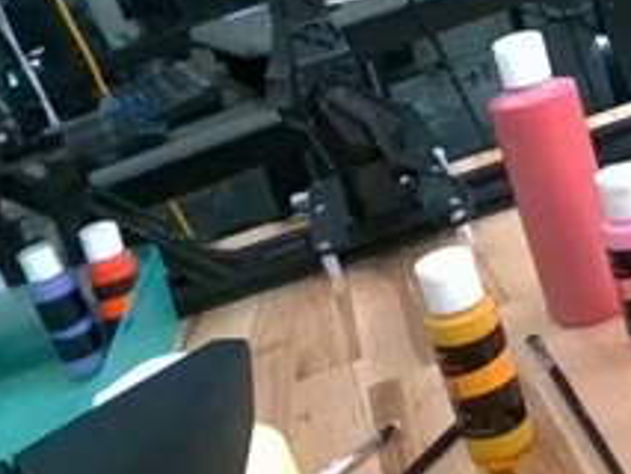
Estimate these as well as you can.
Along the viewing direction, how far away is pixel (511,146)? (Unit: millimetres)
515 mm.
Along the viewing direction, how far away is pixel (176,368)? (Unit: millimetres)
97 mm.
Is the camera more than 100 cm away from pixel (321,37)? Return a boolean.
False
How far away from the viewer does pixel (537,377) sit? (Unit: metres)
0.50 m.
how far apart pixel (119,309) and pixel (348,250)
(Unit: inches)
7 in.
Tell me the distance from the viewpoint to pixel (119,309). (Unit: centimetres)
71 cm.
